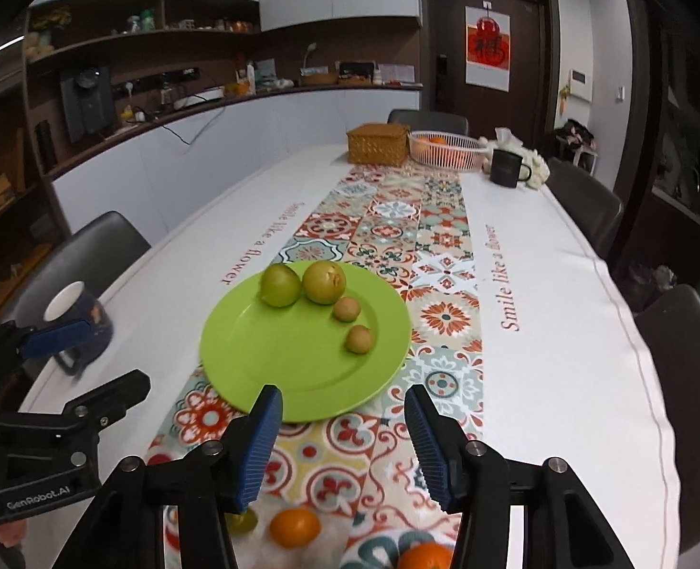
- Is the camera more than 20 centimetres away from the surface at (247, 284)? True or false?
- true
- The surface at (247, 163) nearer to the lens than the green plate seen at (291, 365)? True or false?
- false
- Which one is deeper in the image, the surface at (253, 312) or the surface at (516, 100)?
- the surface at (516, 100)
- Who's closer to the camera, the surface at (104, 374) or the surface at (212, 206)?
- the surface at (104, 374)
